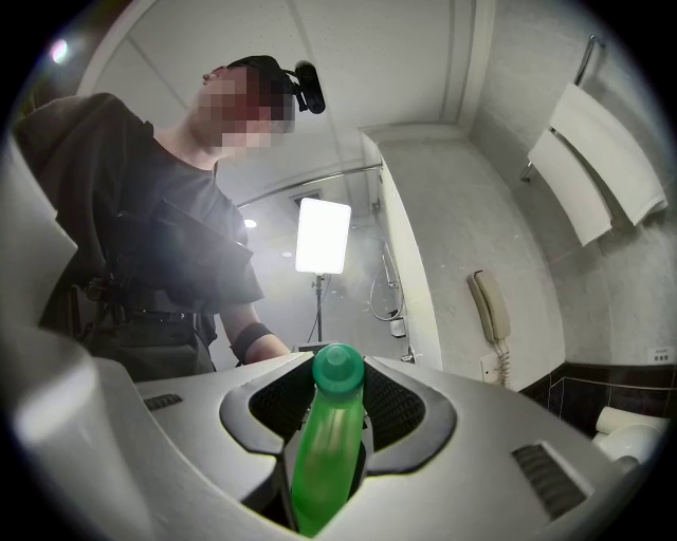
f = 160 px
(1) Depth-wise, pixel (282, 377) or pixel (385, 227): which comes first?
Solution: Comparing how far pixel (282, 377) and pixel (385, 227) are from the camera, the nearer is pixel (282, 377).
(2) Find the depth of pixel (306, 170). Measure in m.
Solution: From where the picture was taken, pixel (306, 170) is about 0.927 m away.
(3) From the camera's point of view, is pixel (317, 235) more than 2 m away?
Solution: No.
